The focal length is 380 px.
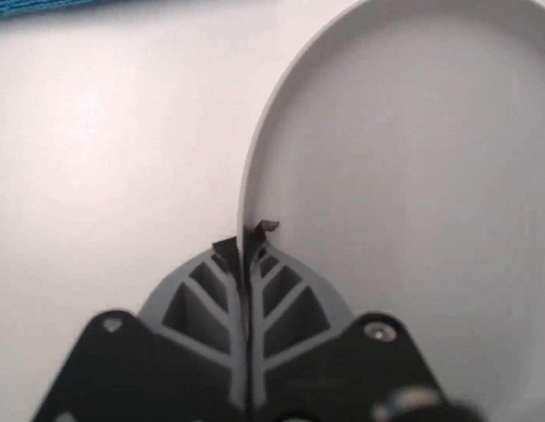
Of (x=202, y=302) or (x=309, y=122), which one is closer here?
(x=202, y=302)

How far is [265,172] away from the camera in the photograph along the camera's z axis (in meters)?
0.129

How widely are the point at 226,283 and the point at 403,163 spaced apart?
0.269ft

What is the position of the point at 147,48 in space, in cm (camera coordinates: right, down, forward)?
(-4.4, -5.6, 12.3)

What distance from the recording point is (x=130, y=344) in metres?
0.070

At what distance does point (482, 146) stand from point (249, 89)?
0.095 m

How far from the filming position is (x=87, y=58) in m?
0.119

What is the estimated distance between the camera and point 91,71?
4.69 inches

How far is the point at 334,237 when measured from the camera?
136mm

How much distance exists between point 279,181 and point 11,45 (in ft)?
0.344

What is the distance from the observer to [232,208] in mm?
132

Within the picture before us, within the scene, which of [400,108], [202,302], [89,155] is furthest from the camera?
[400,108]

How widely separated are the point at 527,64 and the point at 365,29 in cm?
7.9

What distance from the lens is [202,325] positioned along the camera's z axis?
8.6 cm

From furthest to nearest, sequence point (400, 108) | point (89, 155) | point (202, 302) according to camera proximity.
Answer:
1. point (400, 108)
2. point (89, 155)
3. point (202, 302)

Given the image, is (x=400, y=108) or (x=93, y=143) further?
(x=400, y=108)

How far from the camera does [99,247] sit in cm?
12.3

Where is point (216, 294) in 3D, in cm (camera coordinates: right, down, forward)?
(-1.4, 2.1, 9.8)

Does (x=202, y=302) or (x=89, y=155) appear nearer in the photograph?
(x=202, y=302)

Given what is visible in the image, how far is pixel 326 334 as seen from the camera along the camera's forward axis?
0.246 feet

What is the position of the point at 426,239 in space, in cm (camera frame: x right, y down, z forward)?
(5.7, 1.1, 14.4)

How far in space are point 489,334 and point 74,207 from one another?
0.161m

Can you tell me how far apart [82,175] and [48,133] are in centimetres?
1.9
